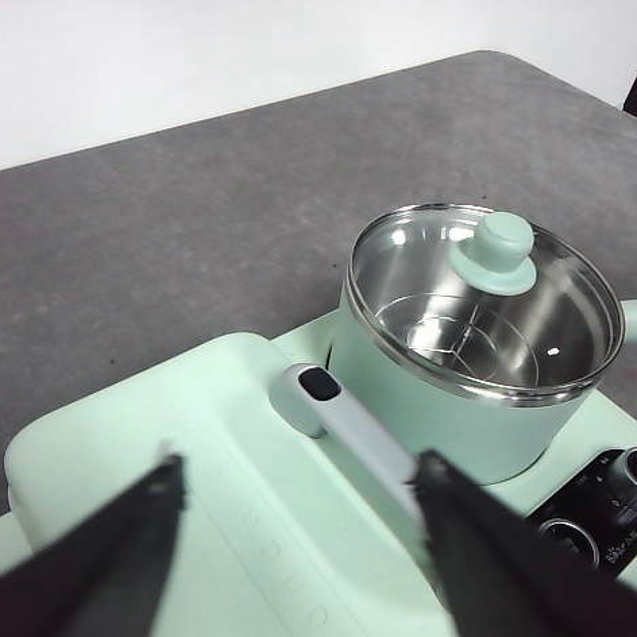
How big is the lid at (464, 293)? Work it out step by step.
Actual span ≈ 15.4 cm
Endpoints: (357, 240), (606, 365)
Apparent span = sqrt((606 - 357)^2 + (365 - 240)^2) = 279 px
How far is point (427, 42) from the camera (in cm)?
90.6
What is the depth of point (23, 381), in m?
0.45
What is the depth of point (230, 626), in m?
0.26
